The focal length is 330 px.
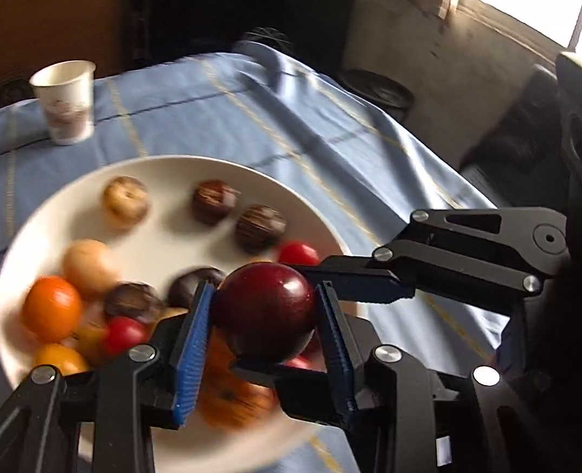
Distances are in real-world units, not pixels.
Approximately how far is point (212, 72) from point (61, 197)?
349 mm

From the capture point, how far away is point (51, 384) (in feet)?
0.20

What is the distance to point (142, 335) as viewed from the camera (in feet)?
0.55

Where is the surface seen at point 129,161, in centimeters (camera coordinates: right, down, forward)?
(-14.2, -6.4, 26.4)

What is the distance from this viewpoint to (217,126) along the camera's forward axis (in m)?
0.39

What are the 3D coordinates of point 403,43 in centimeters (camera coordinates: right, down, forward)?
(53.8, -87.3, 129.1)

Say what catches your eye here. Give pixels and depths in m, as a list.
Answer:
- small red tomato (124, 334): 0.159 m
- dark red fruit (268, 311): 0.111 m
- orange tomato-like fruit (51, 307): 0.157 m
- white paper cup (65, 102): 0.274 m
- white plate (51, 209): 0.212 m

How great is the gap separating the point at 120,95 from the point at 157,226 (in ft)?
0.84

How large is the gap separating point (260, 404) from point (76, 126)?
13.46 inches

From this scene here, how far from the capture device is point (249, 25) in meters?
1.09

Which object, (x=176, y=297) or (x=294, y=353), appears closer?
(x=294, y=353)

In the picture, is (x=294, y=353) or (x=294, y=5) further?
(x=294, y=5)

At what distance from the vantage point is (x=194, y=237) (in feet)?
0.88

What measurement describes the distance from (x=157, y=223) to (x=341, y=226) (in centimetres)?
17.1

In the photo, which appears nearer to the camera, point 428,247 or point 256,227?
point 428,247

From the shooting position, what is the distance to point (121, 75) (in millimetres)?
413

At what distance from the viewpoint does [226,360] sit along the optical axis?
157mm

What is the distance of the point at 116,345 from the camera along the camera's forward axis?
0.15m
